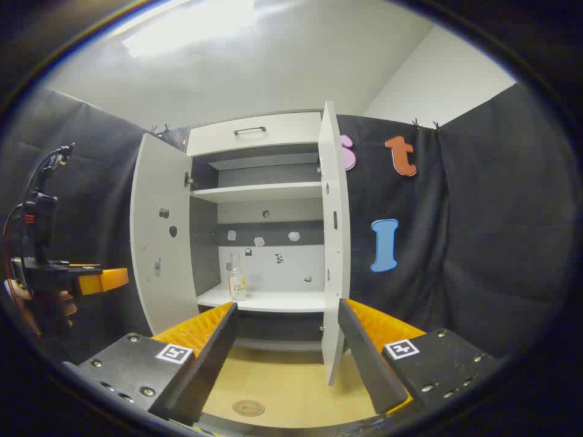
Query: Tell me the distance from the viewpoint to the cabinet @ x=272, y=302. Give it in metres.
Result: 0.669
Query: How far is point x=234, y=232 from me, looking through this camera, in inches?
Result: 35.3
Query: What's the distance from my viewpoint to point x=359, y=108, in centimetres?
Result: 240.4
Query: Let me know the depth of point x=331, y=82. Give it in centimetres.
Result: 183.8
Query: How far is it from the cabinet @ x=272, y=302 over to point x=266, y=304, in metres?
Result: 0.027
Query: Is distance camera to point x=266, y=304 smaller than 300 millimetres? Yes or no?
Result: No.
